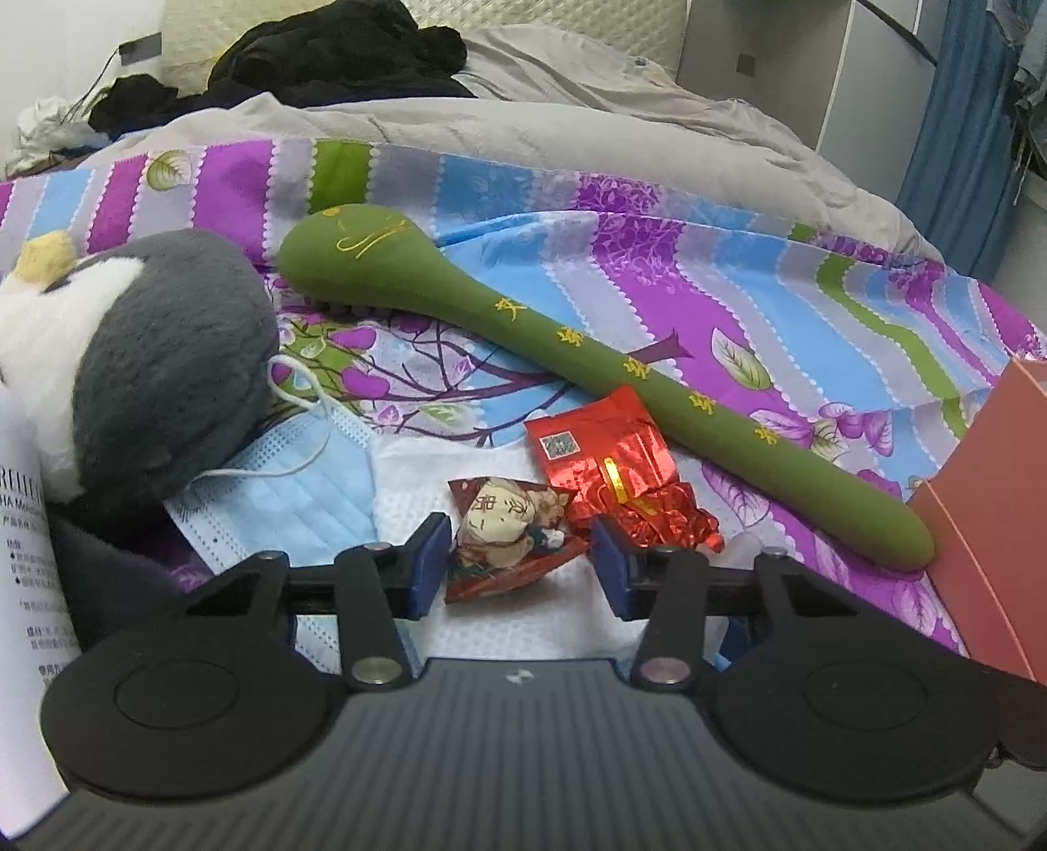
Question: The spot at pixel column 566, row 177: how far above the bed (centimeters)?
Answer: About 4.3 centimeters

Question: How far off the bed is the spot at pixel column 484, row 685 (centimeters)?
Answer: About 11.1 centimeters

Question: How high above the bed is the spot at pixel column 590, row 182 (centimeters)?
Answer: About 4.2 centimeters

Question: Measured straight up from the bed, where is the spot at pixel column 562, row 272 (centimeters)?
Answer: About 0.0 centimeters

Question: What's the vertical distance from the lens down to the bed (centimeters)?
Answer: About 17.5 centimeters

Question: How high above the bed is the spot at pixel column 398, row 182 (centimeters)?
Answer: About 3.6 centimeters

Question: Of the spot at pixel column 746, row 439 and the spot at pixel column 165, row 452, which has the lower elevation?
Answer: The spot at pixel column 746, row 439

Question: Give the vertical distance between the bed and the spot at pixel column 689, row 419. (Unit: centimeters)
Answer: About 1.6 centimeters

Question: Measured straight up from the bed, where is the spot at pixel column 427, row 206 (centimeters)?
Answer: About 1.6 centimeters

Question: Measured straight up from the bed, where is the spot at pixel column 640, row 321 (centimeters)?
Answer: About 0.0 centimeters

